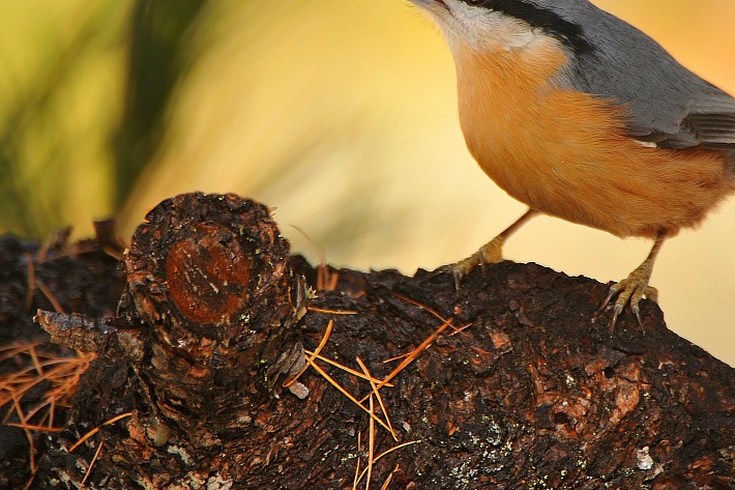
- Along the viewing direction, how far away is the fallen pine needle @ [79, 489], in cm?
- 39.9 centimetres
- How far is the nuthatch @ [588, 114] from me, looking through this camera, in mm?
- 472 millimetres
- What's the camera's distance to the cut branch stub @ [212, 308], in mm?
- 364 millimetres
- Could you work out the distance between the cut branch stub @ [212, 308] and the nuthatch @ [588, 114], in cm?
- 14.7 centimetres
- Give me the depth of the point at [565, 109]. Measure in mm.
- 472 millimetres
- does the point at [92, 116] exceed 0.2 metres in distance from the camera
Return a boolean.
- true
